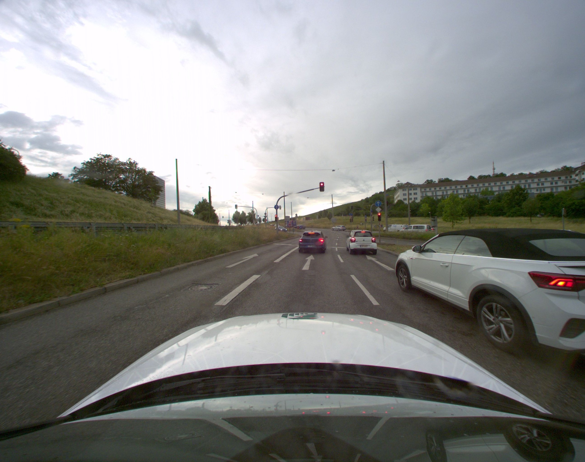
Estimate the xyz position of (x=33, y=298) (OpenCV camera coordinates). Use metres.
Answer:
(-5.33, 1.38, 4.44)

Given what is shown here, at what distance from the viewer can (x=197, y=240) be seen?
11.5 meters

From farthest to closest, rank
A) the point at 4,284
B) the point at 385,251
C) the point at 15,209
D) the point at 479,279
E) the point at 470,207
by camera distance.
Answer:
the point at 470,207 > the point at 15,209 > the point at 385,251 > the point at 4,284 > the point at 479,279

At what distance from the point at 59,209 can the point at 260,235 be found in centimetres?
2000

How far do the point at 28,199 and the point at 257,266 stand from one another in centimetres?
2749

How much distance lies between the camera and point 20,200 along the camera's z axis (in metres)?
19.4

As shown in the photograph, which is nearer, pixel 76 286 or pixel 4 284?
pixel 4 284

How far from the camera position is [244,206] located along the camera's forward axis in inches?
2045

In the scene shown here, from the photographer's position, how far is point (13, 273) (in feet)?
14.9

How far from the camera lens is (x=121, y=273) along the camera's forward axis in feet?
22.2

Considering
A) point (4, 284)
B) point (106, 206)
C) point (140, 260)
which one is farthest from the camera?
point (106, 206)

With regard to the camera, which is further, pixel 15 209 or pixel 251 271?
pixel 15 209

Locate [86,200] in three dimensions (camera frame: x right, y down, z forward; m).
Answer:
(-25.71, -3.51, 26.82)

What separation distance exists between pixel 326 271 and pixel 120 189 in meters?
52.4

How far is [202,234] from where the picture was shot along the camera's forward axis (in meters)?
13.5

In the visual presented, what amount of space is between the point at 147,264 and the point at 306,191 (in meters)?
20.0

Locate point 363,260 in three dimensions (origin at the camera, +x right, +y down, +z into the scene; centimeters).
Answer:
(332, 151, 1091)

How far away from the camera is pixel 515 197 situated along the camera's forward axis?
7642 centimetres

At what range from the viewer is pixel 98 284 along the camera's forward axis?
569 centimetres

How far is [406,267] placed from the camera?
523cm

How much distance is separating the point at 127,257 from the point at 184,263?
2.04 m

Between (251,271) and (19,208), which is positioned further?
(19,208)

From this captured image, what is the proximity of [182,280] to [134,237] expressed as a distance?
443 centimetres
